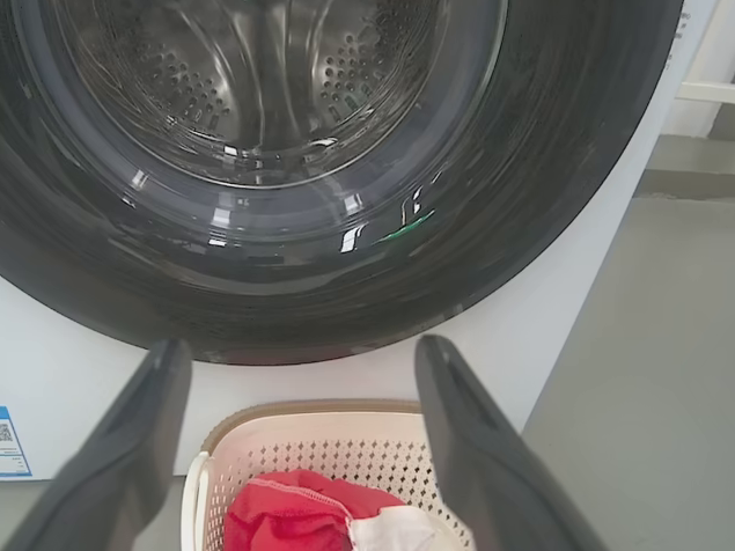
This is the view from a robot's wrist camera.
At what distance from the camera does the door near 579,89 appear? ~0.363 m.
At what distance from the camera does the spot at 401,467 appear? ~0.563 m.
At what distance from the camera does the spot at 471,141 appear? ~0.390 m.
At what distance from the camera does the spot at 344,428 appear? ~0.548 m.
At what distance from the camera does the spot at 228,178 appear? ~0.419 m.
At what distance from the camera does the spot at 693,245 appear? ~1.145 m.
